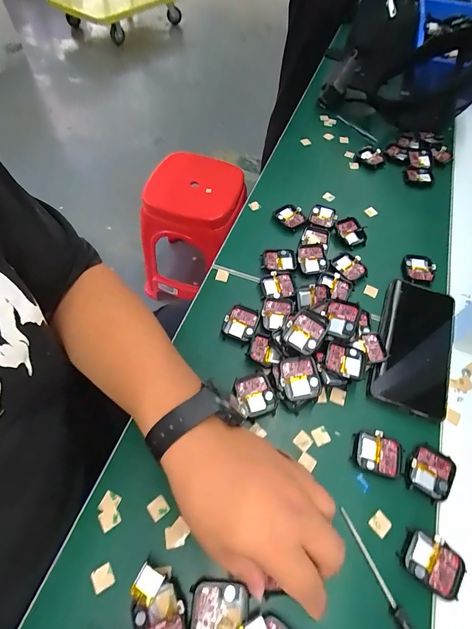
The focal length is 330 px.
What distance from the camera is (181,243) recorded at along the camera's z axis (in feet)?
4.606

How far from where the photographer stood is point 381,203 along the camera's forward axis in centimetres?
59.2

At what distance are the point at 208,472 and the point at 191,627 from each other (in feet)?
0.431

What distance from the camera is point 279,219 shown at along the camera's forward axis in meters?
0.489

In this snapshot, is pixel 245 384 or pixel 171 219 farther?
pixel 171 219

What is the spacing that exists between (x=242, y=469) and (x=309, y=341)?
0.503ft

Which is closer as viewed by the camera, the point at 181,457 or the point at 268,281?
the point at 181,457

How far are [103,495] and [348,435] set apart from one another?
9.34 inches

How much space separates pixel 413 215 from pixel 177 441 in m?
0.563

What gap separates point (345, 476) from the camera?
1.036 feet

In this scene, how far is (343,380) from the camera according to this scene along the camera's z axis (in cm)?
34.6

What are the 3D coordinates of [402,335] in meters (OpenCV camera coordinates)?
(0.245, 0.031, 0.491)

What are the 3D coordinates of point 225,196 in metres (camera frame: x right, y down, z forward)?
(-0.030, -0.338, 0.956)

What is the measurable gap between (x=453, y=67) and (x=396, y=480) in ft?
2.492

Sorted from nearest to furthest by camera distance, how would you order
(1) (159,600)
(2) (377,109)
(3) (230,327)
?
(1) (159,600)
(3) (230,327)
(2) (377,109)

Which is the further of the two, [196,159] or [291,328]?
[196,159]

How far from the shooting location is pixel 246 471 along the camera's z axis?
0.233 m

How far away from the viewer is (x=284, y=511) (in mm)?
226

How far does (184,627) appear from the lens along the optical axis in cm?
24.9

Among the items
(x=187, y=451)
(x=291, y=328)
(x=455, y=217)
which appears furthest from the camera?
(x=455, y=217)

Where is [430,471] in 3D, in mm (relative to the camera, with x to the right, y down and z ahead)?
(181, 147, 312)

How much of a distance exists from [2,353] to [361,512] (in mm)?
322

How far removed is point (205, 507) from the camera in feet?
0.747
